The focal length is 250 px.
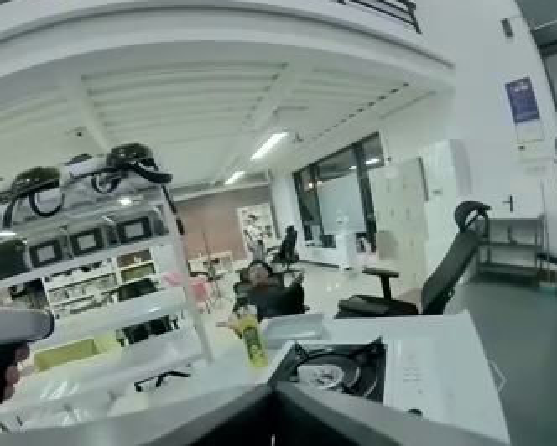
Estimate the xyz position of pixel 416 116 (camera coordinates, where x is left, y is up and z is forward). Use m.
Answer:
(-1.878, 1.505, 3.190)

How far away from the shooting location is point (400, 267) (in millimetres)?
3349

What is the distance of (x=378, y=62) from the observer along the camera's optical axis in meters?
2.09

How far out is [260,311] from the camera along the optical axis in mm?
1661

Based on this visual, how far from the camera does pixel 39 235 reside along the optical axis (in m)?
1.28

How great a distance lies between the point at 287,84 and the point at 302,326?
2454mm

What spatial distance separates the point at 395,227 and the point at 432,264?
2.464ft

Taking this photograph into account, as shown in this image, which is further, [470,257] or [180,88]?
[180,88]

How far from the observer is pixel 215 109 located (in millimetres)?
3049

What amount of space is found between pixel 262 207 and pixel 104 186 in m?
4.94

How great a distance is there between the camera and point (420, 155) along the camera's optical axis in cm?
296.7

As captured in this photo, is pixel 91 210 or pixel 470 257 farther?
pixel 91 210

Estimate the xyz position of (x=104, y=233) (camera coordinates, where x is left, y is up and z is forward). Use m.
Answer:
(1.106, -0.042, 1.437)

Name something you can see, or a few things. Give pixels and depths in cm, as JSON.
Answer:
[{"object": "stove", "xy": [344, 368], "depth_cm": 41.0}]

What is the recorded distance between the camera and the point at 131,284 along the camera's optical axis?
1.91 m

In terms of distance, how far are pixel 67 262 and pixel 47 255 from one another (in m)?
0.29

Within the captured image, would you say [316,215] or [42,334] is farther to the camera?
[316,215]

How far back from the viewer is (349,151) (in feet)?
16.00
